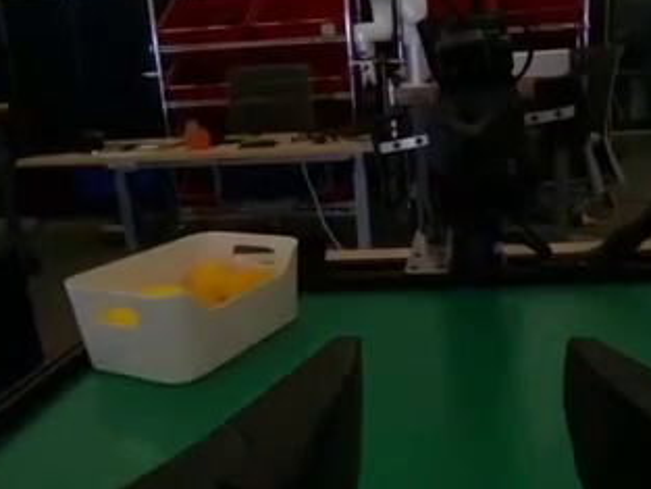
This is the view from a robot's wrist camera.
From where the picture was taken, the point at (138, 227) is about 12 feet away.
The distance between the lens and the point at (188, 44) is 12 feet.
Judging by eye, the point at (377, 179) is 10 feet from the camera.
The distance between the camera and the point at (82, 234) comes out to 13 feet.
